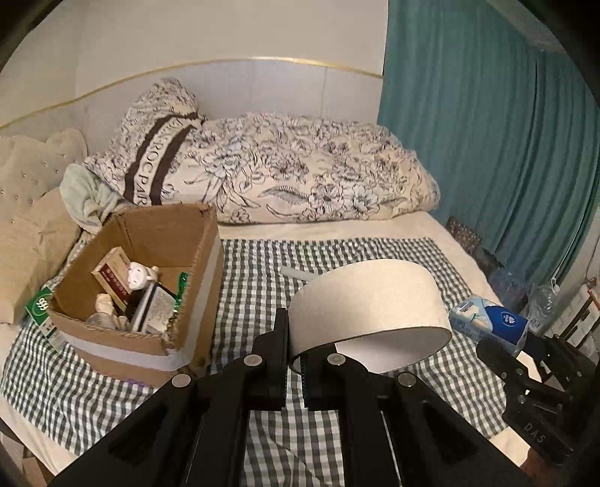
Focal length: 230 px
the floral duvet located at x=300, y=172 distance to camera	616 mm
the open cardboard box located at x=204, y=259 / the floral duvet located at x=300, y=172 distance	422 mm
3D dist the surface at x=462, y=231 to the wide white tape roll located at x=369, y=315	2132 mm
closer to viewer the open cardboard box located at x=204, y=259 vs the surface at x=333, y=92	the open cardboard box located at x=204, y=259
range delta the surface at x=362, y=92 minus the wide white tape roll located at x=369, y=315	942 mm
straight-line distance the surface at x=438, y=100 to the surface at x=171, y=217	1650 mm
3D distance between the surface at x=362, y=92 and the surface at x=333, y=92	174 mm
